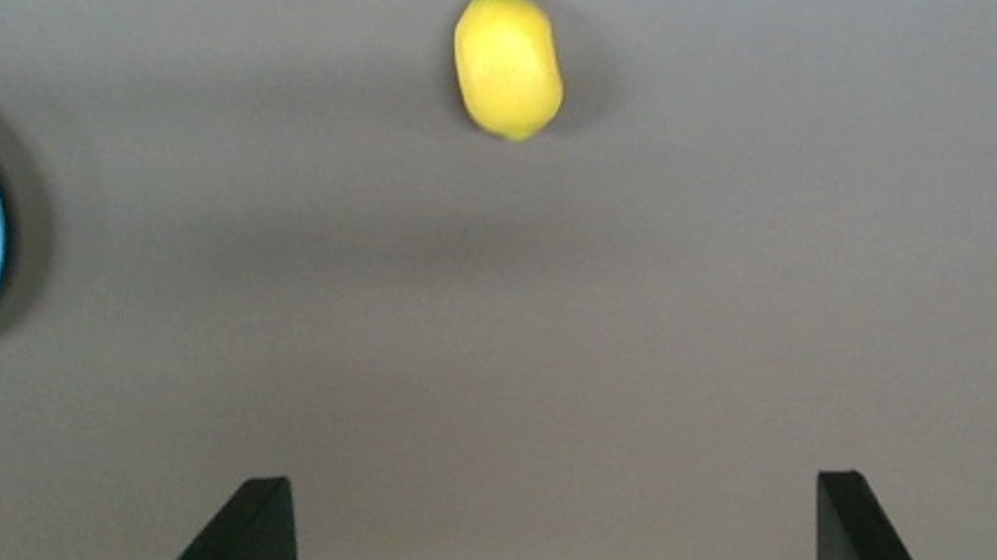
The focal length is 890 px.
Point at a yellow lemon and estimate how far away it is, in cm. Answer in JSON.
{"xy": [511, 83], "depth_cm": 50.2}
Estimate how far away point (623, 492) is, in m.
0.614
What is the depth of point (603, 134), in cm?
56.1
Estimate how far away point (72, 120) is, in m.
0.556
